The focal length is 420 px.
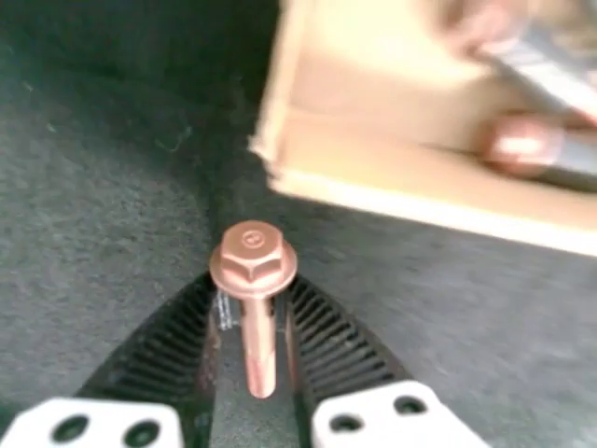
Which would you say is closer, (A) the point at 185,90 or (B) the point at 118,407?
(B) the point at 118,407

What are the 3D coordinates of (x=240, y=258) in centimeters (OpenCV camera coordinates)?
(-1.4, 0.9, 10.4)

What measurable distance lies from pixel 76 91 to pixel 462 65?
10.9cm

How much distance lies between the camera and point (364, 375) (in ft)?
0.282

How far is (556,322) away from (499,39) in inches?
4.50

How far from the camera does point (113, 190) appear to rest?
0.439ft

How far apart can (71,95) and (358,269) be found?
0.351 ft

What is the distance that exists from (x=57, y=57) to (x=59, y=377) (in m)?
0.132

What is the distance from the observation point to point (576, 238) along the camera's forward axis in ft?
0.344

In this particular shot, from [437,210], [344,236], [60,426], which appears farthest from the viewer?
[344,236]

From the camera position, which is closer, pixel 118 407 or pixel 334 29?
pixel 118 407

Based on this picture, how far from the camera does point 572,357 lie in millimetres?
175

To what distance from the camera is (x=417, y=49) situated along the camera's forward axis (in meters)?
0.116

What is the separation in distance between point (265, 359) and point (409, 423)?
6.8 centimetres

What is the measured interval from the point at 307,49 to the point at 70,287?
0.114m

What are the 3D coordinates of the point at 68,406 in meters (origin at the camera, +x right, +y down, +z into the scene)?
(-0.040, 0.032, 0.074)

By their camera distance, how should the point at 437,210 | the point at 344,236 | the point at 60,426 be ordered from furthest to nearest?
1. the point at 344,236
2. the point at 437,210
3. the point at 60,426

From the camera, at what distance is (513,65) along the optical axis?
115 mm

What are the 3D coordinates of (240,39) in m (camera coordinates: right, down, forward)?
(-0.016, -0.050, 0.116)

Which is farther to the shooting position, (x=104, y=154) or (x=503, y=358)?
(x=503, y=358)

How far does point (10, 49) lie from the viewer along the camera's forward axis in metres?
0.115

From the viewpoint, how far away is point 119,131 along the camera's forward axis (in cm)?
12.6

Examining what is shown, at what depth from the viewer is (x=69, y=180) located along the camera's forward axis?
13.1cm
